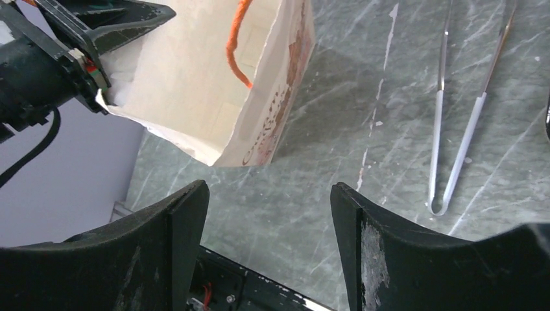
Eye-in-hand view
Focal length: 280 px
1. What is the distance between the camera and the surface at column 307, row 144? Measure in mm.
430
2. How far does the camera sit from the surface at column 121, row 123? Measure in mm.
621
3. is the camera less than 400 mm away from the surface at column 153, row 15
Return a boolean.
true
